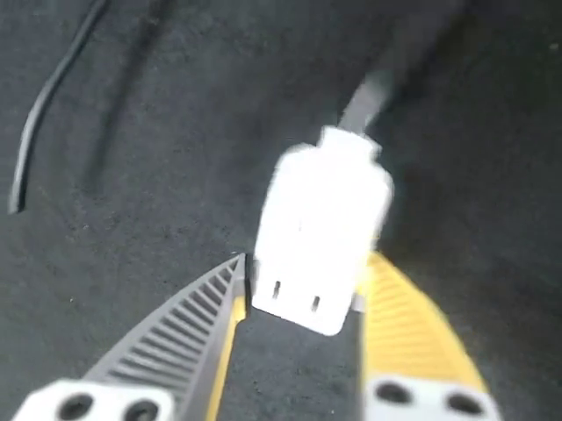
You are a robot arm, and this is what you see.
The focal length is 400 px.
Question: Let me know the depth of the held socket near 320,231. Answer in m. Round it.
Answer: I'd say 0.10 m.

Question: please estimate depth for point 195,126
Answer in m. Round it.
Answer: Somewhere near 0.12 m.

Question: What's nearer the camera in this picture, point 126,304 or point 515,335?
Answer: Should be point 515,335.

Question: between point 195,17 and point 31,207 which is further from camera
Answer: The farther one is point 31,207.

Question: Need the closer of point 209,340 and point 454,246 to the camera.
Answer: Point 209,340 is closer to the camera.

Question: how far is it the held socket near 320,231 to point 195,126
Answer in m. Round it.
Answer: I'd say 0.05 m.

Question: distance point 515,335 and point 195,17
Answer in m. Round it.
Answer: 0.13 m or so.

